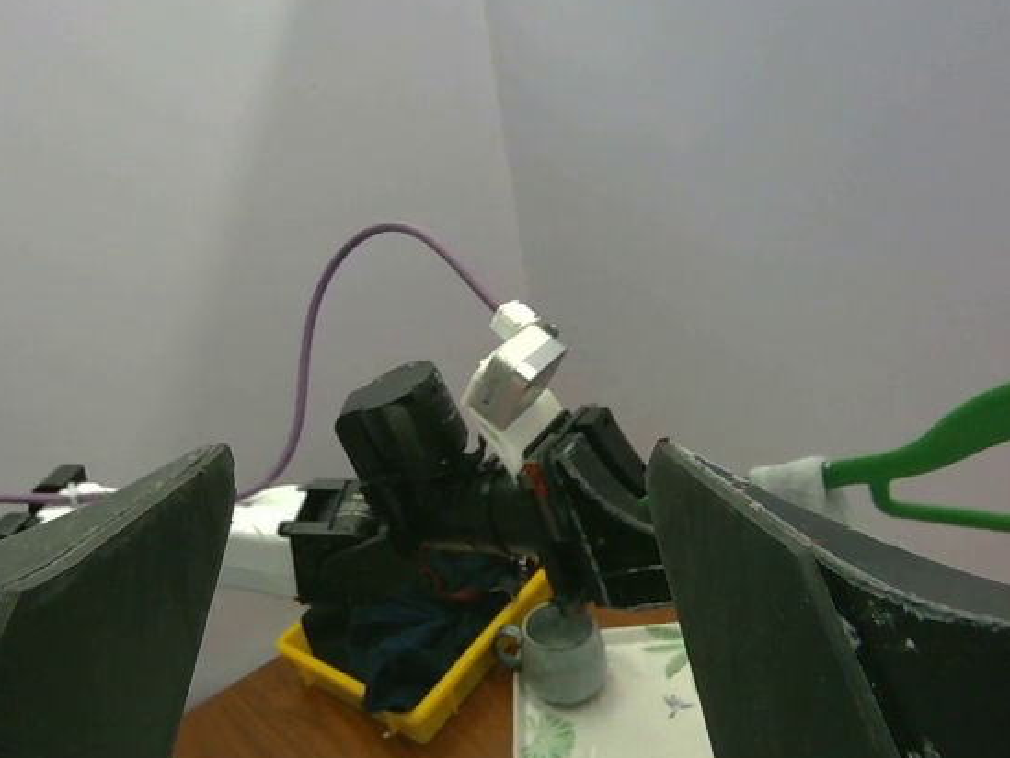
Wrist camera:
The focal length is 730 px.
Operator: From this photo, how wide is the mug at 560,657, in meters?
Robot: 0.106 m
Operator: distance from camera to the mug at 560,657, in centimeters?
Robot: 77.3 cm
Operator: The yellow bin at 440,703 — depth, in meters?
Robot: 0.789 m
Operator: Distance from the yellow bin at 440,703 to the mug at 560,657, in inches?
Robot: 5.6 in
